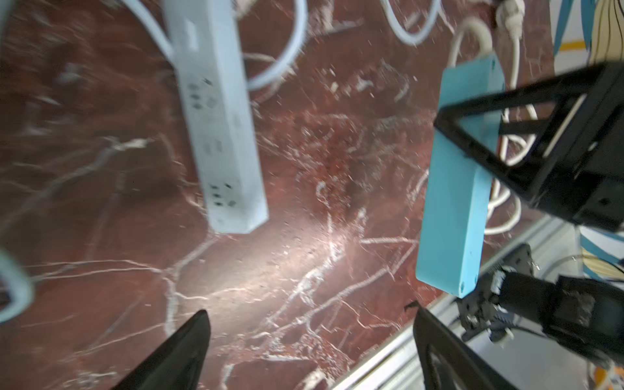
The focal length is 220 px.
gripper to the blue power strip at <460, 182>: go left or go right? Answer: right
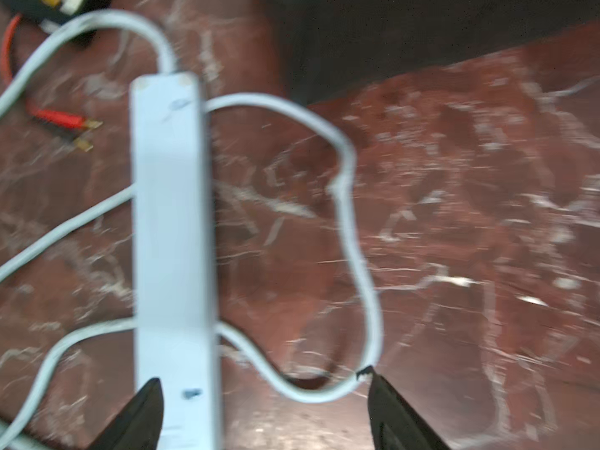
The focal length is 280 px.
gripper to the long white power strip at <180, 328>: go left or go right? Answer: left
